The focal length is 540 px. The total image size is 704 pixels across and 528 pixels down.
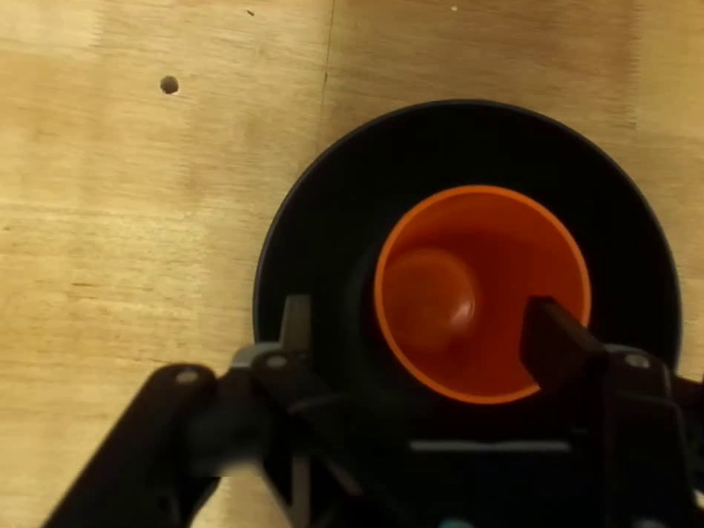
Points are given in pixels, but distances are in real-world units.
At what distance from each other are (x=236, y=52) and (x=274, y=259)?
0.136m

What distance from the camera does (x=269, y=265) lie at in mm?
205

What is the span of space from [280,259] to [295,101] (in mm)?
111

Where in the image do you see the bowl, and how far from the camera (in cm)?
(439, 139), 22.9 cm

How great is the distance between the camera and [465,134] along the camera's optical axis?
9.04 inches

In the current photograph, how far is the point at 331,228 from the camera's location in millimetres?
228

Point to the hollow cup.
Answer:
[477,354]

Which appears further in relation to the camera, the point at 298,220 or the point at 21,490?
the point at 21,490

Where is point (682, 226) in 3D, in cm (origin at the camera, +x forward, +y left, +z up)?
(30.1, -17.5, 2.0)

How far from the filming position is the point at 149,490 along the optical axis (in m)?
0.081

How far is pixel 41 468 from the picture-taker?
0.254 metres

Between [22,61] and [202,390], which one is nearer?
[202,390]

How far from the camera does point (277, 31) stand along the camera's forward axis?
286 millimetres

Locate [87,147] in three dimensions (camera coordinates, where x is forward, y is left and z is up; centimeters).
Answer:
(27.0, 13.4, 5.9)

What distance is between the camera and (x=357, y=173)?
22.3 centimetres

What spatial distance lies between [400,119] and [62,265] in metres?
0.179

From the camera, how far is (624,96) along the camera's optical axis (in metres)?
0.303

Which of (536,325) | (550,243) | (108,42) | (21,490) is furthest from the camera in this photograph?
(108,42)

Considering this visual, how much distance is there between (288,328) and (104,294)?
0.165 m
